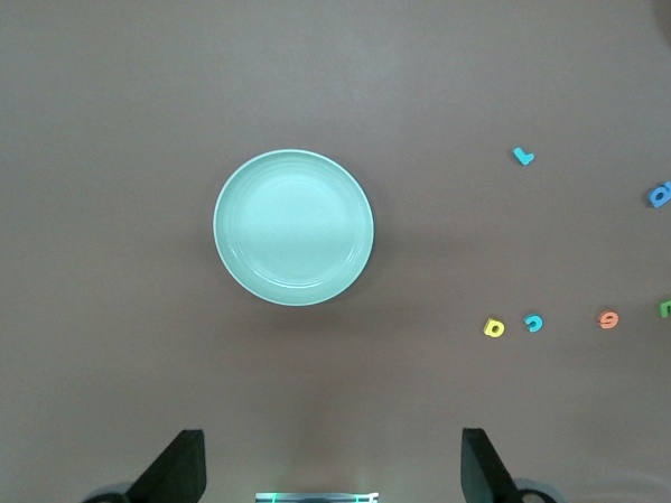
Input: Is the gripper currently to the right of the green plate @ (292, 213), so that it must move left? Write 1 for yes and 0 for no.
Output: 1
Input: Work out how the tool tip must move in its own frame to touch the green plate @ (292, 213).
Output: 7.8 cm to the left, 10.4 cm up, 40.1 cm forward
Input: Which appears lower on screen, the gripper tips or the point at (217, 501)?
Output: the point at (217, 501)
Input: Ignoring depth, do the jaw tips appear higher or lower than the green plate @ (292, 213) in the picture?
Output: lower
